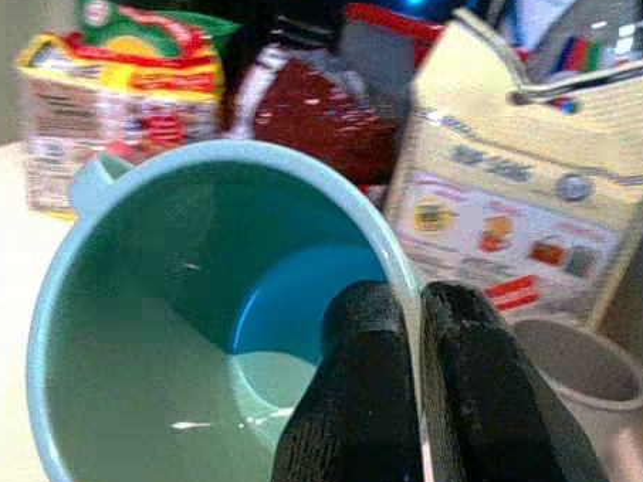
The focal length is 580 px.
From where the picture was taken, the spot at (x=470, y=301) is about 8.9 cm away.
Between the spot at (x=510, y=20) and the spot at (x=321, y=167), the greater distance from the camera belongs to the spot at (x=510, y=20).
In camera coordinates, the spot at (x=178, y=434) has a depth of 14.1 cm.
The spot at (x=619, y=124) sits 32.6 cm from the camera.
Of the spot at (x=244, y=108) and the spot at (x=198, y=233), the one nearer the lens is the spot at (x=198, y=233).
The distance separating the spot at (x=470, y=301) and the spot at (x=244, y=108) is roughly 40.5 cm.
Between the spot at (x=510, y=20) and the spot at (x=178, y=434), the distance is 52.7 cm.
